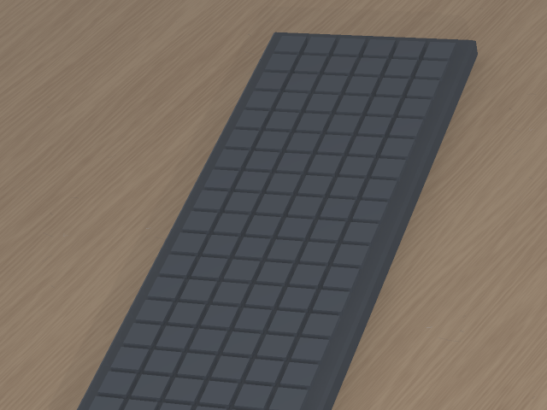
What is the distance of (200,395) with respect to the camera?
1.222 m

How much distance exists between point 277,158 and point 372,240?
10.0 centimetres

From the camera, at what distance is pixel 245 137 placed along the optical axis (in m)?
1.386

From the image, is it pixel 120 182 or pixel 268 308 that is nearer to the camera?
pixel 268 308

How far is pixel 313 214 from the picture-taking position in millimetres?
1318

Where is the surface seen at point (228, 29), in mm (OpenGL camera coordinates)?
(-29, 112, -1509)

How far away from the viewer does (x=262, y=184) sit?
134.8 cm

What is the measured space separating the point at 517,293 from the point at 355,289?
0.086m

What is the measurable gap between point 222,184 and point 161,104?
12.0cm

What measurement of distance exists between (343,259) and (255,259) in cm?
5.0

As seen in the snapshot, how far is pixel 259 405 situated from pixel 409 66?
0.293 metres

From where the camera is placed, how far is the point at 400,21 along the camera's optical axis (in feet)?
4.863

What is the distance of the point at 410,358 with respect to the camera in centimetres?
123.8

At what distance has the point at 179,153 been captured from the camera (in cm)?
141.4

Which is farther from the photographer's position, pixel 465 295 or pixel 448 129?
pixel 448 129

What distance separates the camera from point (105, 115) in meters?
1.458

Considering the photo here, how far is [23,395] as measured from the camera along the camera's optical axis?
4.159 ft

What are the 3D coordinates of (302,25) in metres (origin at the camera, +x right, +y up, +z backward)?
(0.018, 0.114, -1.498)

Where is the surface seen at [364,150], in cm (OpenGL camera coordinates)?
(5.2, 3.1, -135.6)

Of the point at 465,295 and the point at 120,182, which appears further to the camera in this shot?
the point at 120,182

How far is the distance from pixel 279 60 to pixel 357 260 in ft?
0.669
